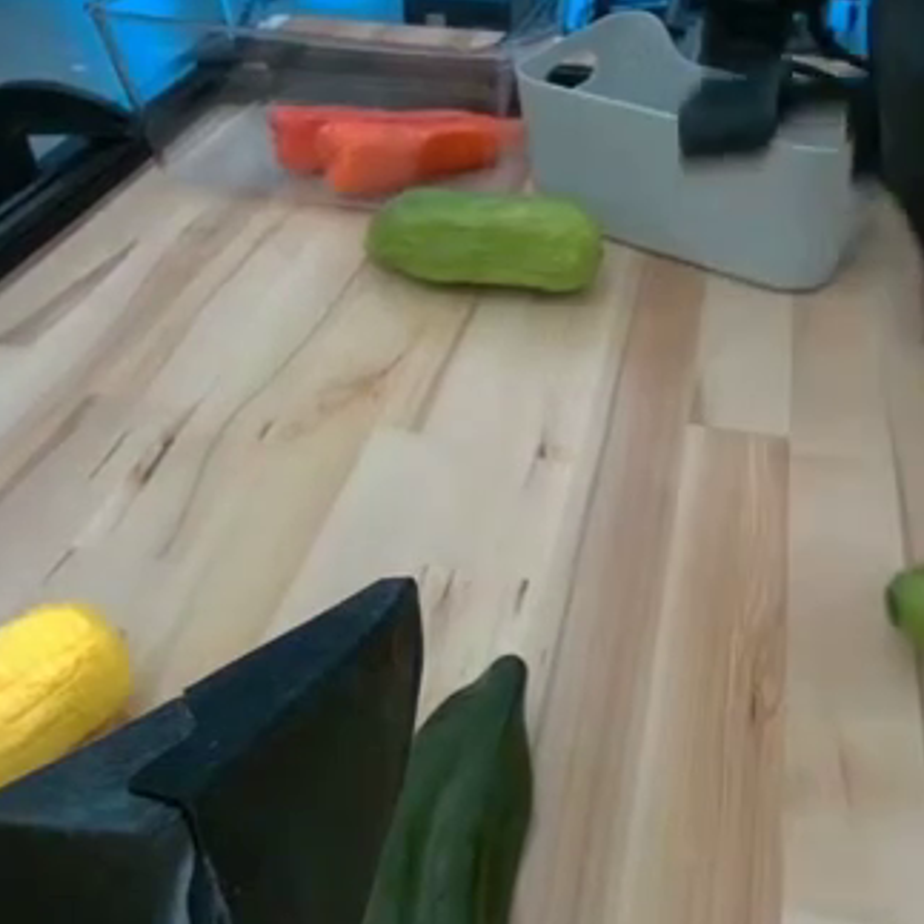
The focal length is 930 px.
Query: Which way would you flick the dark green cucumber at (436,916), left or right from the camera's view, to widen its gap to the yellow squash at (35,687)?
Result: Right.
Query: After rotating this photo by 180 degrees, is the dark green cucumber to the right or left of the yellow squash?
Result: Left.
